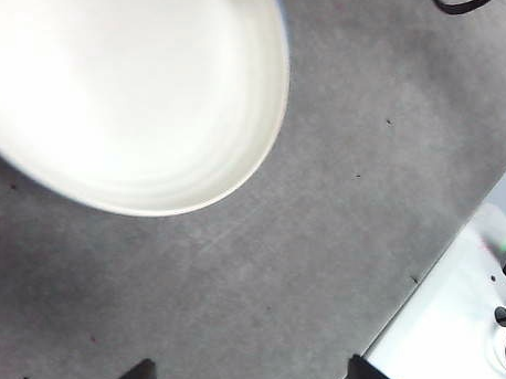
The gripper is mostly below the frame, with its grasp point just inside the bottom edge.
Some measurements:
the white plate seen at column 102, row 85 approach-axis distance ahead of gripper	24 centimetres.
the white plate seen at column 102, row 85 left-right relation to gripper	Left.
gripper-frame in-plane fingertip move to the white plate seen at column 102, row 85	10 centimetres to the left, 6 centimetres up.
